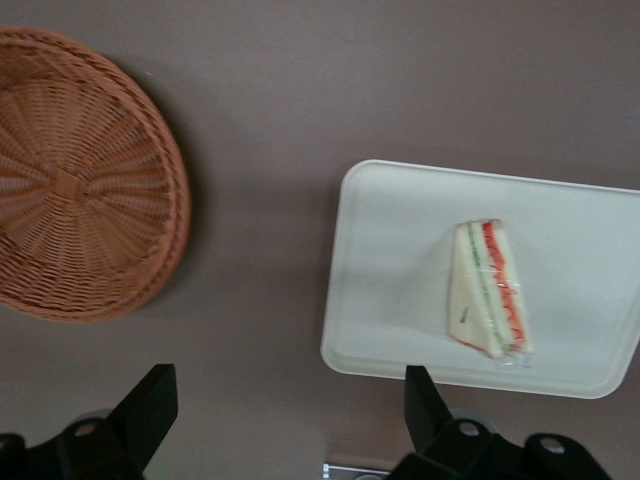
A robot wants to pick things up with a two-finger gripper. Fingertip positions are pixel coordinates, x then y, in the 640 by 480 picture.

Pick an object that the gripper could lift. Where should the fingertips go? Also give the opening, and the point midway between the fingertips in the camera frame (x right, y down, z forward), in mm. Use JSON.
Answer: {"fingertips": [[458, 346], [535, 344]], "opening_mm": 78, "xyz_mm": [179, 103, 397]}

